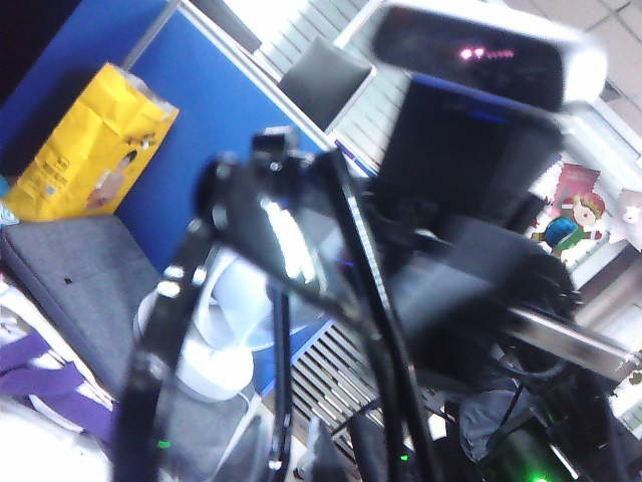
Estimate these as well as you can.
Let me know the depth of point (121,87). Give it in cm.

65.9cm

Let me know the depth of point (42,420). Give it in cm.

52.4cm

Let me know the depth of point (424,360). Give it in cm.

17.3cm

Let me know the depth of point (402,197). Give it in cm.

19.9cm

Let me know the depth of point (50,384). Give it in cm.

50.9cm

